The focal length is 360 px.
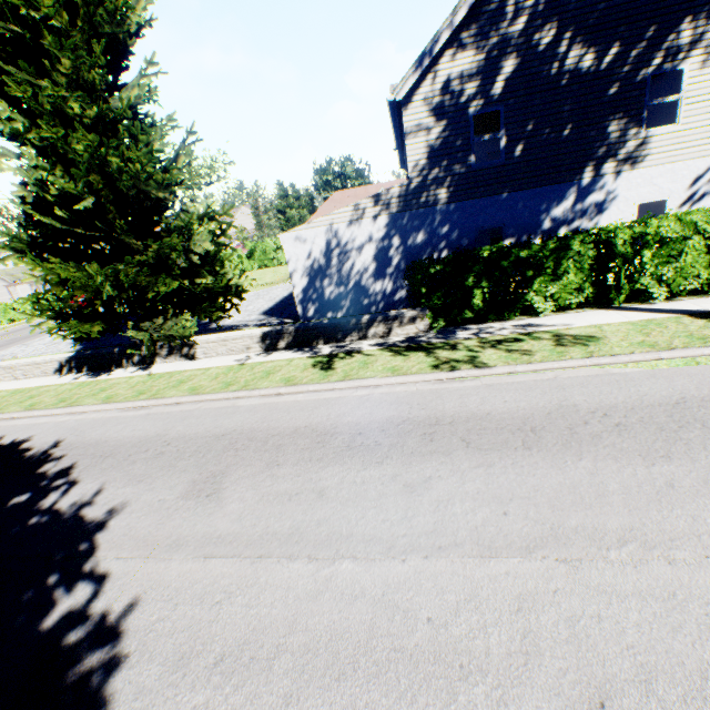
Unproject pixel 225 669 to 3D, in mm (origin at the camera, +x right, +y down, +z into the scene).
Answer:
(-1175, 2860, 3229)

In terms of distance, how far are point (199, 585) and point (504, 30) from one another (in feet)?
49.4

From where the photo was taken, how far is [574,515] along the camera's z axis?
4098 mm

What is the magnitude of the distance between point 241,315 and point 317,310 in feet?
18.3

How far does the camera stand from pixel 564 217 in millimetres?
12047

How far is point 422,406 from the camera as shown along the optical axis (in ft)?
22.7

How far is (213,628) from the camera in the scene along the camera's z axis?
3.59 m

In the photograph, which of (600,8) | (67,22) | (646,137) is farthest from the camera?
(646,137)

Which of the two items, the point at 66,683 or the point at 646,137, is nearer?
the point at 66,683

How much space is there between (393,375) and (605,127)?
10.5 meters

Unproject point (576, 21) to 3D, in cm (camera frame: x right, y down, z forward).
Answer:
(633, -954, 1016)

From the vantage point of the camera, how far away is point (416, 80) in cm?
1117

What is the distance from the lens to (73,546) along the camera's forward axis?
4988 millimetres

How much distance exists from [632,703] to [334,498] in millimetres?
3378

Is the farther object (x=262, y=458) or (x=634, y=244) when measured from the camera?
(x=634, y=244)

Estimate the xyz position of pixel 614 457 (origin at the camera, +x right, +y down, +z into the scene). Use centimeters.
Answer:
(352, 139, 482)

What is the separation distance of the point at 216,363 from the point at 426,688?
10.0 metres

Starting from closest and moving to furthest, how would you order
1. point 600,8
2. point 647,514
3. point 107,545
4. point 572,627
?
1. point 572,627
2. point 647,514
3. point 107,545
4. point 600,8

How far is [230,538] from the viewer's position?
464cm

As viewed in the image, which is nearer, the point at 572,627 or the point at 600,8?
the point at 572,627

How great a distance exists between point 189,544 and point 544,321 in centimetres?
964

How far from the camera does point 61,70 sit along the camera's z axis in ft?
29.7

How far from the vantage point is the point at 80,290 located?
9.51m
